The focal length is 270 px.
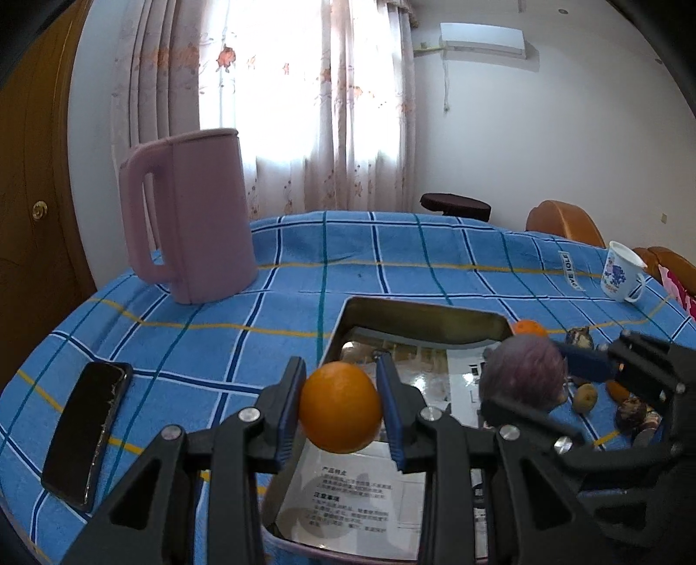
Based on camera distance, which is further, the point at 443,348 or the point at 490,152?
the point at 490,152

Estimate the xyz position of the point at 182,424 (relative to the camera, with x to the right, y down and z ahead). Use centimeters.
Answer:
(-12.0, 9.7, 15.9)

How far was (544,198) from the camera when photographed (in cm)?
177.3

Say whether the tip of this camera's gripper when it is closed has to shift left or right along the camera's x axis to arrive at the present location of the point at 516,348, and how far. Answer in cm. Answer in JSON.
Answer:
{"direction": "right", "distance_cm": 8.6}

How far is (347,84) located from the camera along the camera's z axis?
1189 mm

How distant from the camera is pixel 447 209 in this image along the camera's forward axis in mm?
1897

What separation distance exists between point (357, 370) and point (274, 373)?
12.9cm

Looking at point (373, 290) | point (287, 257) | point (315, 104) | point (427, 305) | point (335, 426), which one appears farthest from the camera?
point (315, 104)

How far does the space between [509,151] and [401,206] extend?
47.32 inches

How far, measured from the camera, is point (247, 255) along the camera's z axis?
0.347 meters

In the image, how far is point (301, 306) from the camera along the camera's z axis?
0.983 feet

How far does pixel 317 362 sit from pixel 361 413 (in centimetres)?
13.7

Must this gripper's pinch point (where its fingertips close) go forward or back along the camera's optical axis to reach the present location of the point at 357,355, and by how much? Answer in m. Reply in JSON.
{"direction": "forward", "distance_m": 0.102}

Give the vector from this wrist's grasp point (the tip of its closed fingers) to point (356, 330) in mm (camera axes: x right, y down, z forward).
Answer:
(16, -3, 121)

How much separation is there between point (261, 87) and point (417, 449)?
1.256 metres

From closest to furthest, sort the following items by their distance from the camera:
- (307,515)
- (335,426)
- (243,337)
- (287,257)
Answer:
(335,426), (307,515), (243,337), (287,257)

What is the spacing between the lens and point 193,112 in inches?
25.47

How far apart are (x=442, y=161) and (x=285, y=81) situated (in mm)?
1806

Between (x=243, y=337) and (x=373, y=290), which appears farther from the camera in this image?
(x=373, y=290)

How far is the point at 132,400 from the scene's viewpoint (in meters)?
0.169

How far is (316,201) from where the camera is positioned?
1.371 meters

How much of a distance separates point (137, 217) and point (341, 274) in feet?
0.893

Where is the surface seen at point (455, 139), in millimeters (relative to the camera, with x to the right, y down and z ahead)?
(1083, -1487, 2018)

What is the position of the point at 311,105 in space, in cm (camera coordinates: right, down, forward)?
(-14.5, -97.0, 108.3)

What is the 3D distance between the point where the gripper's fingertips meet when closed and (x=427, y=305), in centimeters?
12.4

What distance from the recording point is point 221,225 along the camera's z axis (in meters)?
0.294
